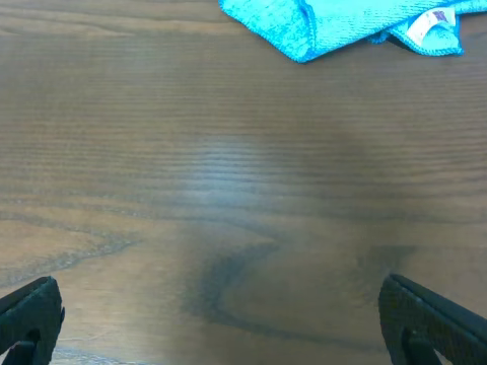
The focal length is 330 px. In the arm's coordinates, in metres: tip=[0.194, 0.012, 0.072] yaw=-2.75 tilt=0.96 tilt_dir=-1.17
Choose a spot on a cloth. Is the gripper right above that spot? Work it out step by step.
Cloth: pixel (309, 26)
Spot straight below the gripper: (218, 333)
Offset right in the image ≈ 0.072 m
Offset up in the image ≈ 0.216 m
Image right, in the arm's axes = (cos(yaw), sin(yaw)) = (cos(-2.75), sin(-2.75)) = (-0.924, -0.382)
Image up, in the arm's axes = (-sin(yaw), cos(yaw)) = (0.382, -0.924)
Move = offset right · image right + offset up · image up = 0.072 · (-0.924, -0.382) + 0.216 · (0.382, -0.924) = (0.016, -0.227) m
Target = tip + move = (0.194, 0.012) + (0.016, -0.227) = (0.210, -0.215) m
Length of the move = √(0.016² + (-0.227)²) = 0.228 m
Lined up (within 0.02 m)? 0.228 ≥ 0.02, so no
